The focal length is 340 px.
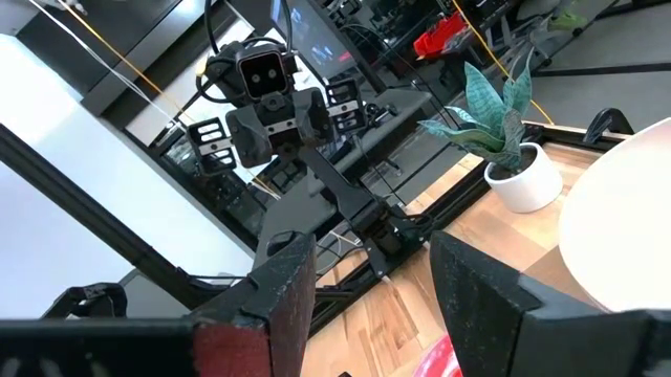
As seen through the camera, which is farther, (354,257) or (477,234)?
(354,257)

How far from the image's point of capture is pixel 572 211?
0.28m

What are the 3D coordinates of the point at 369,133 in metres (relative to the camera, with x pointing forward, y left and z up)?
(1.069, -0.090, 0.176)

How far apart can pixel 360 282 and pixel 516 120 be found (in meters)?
0.43

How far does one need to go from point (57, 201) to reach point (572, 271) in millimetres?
716

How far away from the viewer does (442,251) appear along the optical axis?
93 mm

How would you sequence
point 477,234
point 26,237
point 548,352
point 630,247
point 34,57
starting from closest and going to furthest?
point 548,352 → point 630,247 → point 477,234 → point 26,237 → point 34,57

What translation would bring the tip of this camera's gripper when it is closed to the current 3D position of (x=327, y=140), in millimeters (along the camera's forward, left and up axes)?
(256, 25, 71)

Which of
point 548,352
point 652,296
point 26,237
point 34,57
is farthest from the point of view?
point 34,57

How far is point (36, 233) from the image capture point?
2.48 m

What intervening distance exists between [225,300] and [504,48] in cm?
361.5

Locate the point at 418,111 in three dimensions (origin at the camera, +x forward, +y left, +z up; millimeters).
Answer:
(982, -226, 225)

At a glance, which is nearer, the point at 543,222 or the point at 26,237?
the point at 543,222

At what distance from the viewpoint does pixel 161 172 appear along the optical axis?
139.22 inches

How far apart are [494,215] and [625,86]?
2211mm

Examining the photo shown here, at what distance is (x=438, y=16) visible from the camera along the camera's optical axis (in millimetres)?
2667

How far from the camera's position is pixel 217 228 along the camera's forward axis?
3.62 metres

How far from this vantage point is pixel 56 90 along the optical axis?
3.12 meters

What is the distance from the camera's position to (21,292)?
2437mm

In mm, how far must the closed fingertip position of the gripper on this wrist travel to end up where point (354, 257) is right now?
757

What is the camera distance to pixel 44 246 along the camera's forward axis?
248.7 cm

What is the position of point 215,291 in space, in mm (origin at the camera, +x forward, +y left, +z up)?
(686, 254, -208)

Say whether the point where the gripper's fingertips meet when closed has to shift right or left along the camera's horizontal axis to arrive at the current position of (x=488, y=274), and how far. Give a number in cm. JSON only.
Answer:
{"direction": "right", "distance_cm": 2.2}

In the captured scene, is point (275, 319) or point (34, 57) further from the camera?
point (34, 57)

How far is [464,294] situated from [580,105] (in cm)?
277.2

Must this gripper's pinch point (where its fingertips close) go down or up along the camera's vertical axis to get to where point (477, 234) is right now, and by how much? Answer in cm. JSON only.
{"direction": "down", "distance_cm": 6.2}

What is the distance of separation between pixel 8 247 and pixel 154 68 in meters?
1.91
